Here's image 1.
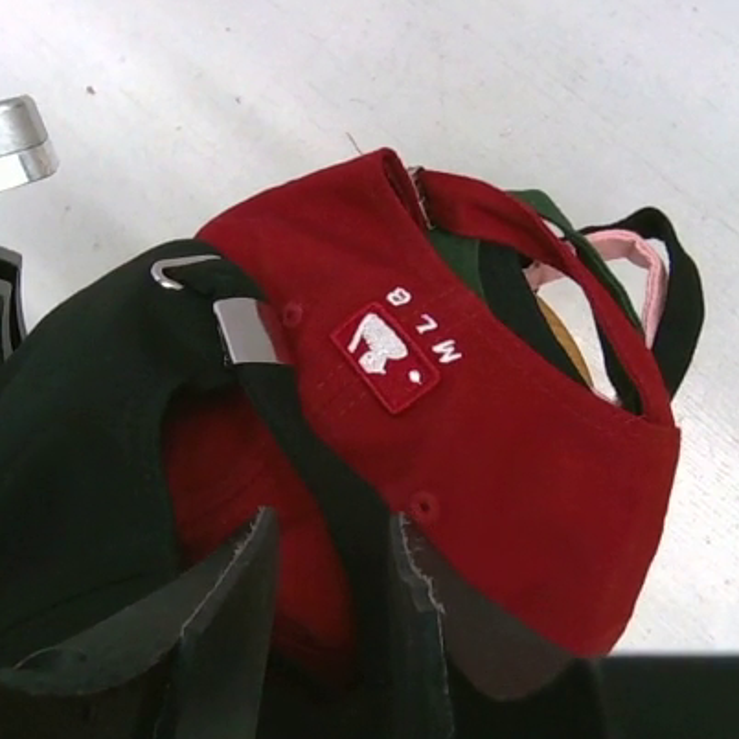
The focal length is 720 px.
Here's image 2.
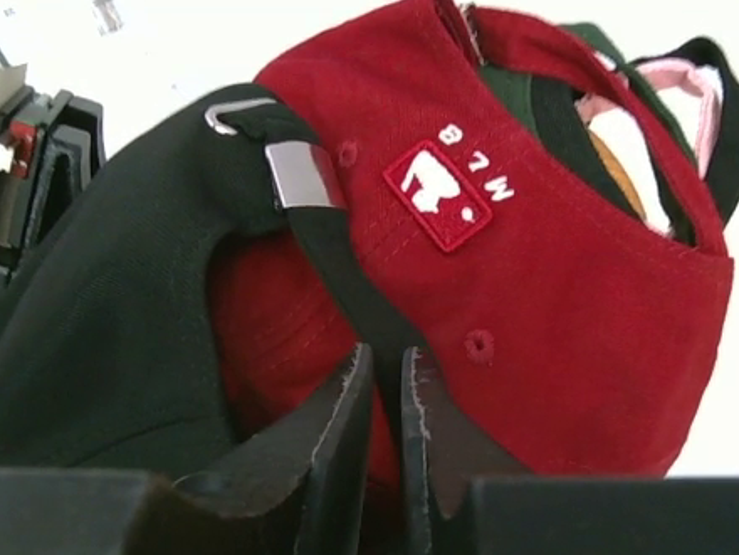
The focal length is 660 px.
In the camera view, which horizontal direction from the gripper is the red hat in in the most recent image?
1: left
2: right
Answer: 2
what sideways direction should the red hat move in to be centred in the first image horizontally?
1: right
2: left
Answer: 2
